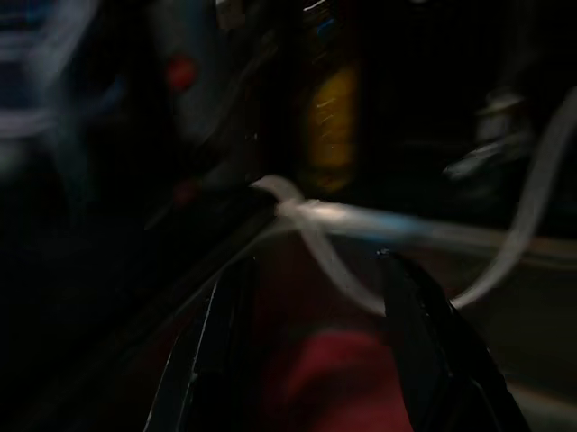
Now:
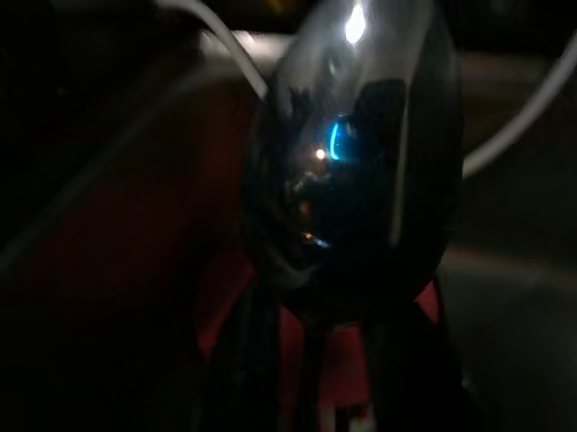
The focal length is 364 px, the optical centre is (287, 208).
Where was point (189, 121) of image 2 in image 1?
[266, 257]
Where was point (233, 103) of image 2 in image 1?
[295, 247]
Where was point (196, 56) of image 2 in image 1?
[275, 215]
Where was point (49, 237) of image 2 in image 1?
[181, 321]
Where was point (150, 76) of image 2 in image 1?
[246, 230]
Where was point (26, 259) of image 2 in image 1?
[169, 331]
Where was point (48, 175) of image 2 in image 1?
[186, 286]
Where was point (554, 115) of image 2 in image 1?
[521, 271]
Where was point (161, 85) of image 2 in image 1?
[252, 235]
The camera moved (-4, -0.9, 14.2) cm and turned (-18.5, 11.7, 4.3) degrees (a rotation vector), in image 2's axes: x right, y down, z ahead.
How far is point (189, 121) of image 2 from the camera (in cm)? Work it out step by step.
In image 1: (266, 257)
Lens distortion: small
Without the rotation = (266, 257) rotated by (18.5, -11.7, -4.3) degrees = (188, 142)
Parallax in y = 142 - 121 = 21 px
Pixels from centre = 142 - 208 = -66 px
Depth = (focal length * move down - pixels from centre * move ahead) / parallax = (364 * (-0.9) - (-66) * 14.2) / 21 = (-327.6 - (-937.2)) / 21 = 609.6 / 21 = 29.0 cm
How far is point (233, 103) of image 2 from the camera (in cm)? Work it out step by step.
In image 1: (295, 247)
Lens distortion: small
Without the rotation = (295, 247) rotated by (18.5, -11.7, -4.3) degrees = (217, 130)
Parallax in y = 130 - 103 = 27 px
Pixels from centre = 130 - 208 = -78 px
Depth = (focal length * move down - pixels from centre * move ahead) / parallax = (364 * (-0.9) - (-78) * 14.2) / 27 = (-327.6 - (-1107.6)) / 27 = 780 / 27 = 28.9 cm
